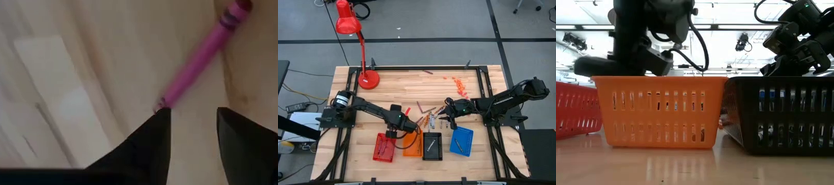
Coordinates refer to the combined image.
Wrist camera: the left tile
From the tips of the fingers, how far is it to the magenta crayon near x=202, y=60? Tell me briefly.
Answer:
My estimate: 3.2cm.
